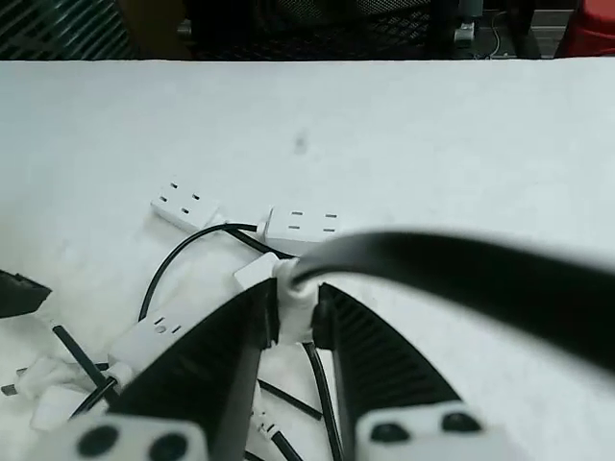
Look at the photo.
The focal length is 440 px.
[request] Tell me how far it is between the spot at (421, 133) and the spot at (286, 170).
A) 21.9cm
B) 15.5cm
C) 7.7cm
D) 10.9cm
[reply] D)
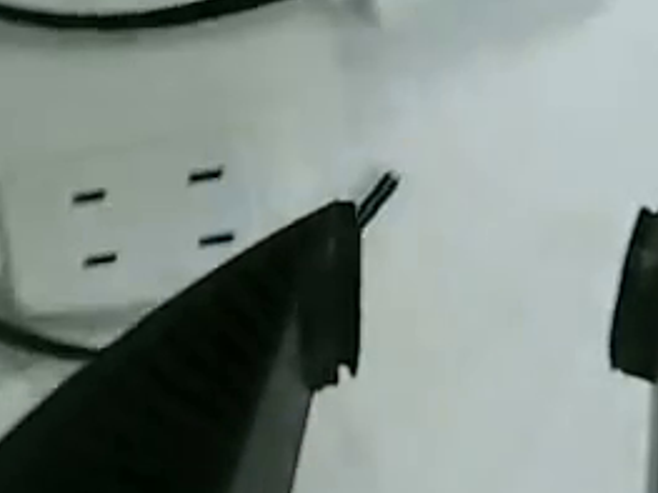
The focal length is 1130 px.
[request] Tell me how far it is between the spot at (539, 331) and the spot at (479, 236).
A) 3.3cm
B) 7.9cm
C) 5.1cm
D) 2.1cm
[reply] D)
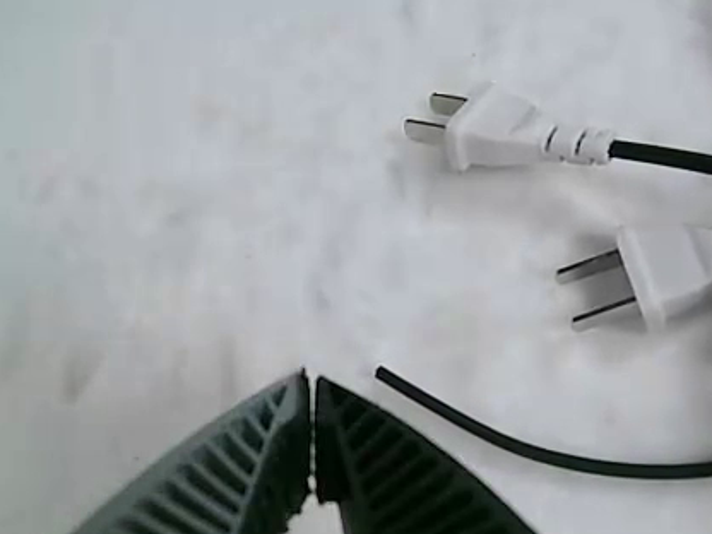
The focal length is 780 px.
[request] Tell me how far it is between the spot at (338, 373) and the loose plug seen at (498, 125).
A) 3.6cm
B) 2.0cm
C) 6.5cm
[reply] C)
